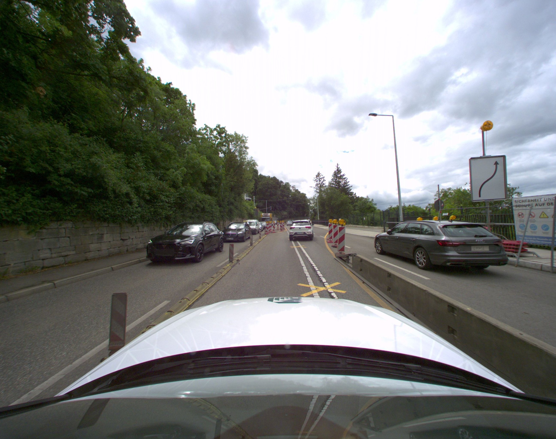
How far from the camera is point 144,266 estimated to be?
723cm

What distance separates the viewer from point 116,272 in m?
6.40

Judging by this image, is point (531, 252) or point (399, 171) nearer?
point (531, 252)

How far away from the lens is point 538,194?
24.4ft

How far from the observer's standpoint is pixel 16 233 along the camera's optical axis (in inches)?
217

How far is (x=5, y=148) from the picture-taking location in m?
5.11

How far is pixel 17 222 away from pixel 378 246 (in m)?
11.8

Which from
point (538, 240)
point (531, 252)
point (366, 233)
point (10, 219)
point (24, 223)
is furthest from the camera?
point (366, 233)

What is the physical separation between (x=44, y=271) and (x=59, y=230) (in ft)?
4.32

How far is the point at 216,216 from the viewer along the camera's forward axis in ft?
70.1

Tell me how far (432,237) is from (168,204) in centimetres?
1325

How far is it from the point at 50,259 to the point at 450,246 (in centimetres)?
1136

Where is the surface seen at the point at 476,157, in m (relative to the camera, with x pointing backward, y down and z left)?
(-7.65, -2.22, -7.14)

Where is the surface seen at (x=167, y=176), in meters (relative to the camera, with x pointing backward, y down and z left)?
(-13.39, -2.68, 7.35)

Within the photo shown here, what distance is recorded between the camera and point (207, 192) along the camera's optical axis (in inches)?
854

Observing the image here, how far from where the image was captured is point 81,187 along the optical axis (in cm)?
689

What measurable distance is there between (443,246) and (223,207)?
23677 millimetres

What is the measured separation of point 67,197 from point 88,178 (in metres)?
0.93

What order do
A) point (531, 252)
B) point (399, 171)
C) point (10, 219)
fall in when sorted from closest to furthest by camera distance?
point (10, 219) < point (531, 252) < point (399, 171)

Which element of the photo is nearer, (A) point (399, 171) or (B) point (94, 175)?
(B) point (94, 175)

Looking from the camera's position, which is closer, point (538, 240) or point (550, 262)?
point (550, 262)

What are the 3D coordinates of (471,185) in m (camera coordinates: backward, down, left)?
(-7.72, -1.19, -7.04)

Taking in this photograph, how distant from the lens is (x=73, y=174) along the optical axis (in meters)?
6.79
